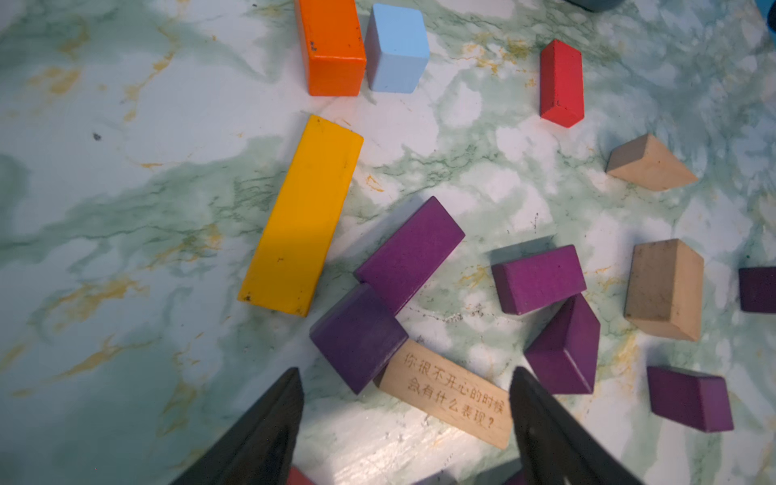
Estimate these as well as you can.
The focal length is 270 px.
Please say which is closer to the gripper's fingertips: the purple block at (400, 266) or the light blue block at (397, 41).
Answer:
the purple block
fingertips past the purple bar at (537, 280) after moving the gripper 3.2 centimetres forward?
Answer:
no
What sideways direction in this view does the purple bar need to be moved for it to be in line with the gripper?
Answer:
left
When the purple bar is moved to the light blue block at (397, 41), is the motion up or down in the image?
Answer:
up
